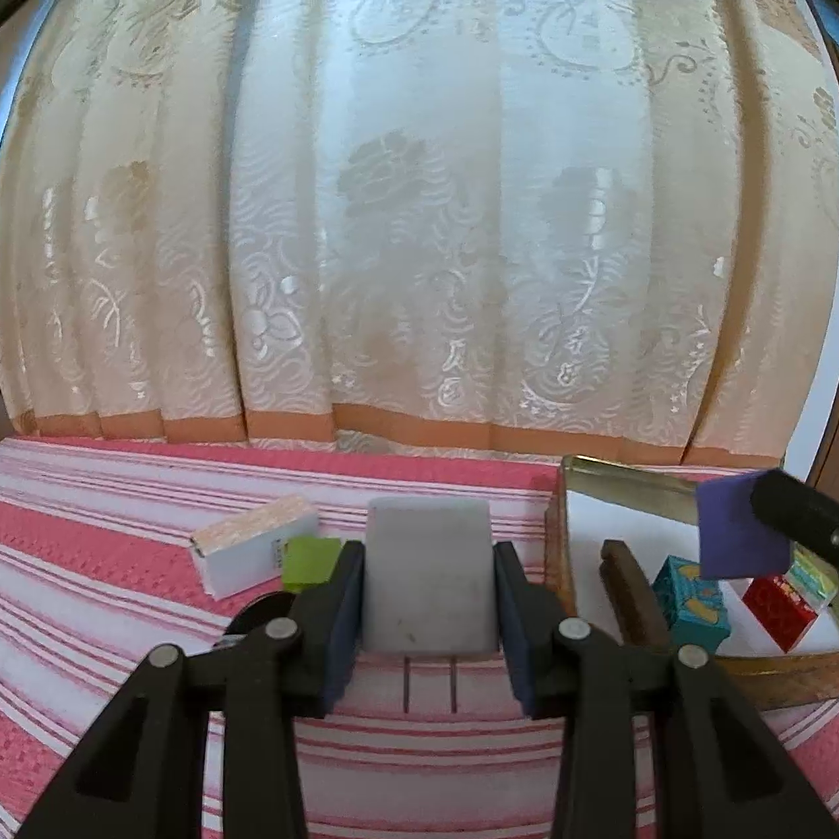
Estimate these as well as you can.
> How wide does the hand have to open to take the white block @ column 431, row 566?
3.5 cm.
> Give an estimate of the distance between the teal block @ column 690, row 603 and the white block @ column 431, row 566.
17.9 cm.
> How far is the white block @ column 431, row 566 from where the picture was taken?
10.7 cm.
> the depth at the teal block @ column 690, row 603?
18.5 cm.
